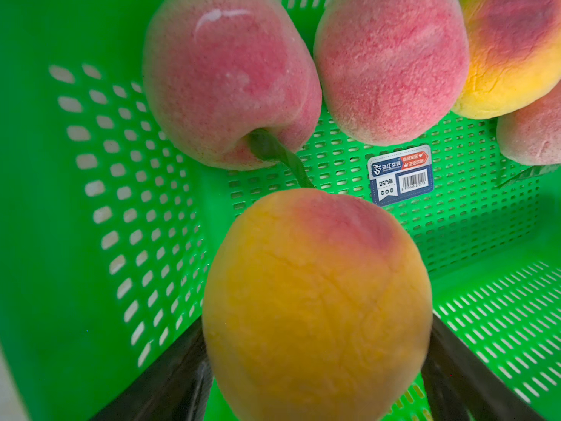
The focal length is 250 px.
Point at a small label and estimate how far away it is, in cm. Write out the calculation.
Pixel: (400, 176)
Endpoints: (396, 152), (407, 199)
Span in the image = sqrt((407 - 396)^2 + (199 - 152)^2) = 48 px
True span ≈ 3.4 cm
Depth = focal length * true span / span in the image = 250 * 3.4 / 48 = 17.7 cm
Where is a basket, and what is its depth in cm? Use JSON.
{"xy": [26, 202], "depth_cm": 5.9}
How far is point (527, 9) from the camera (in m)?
0.124
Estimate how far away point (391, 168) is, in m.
0.179
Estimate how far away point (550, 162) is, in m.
0.178
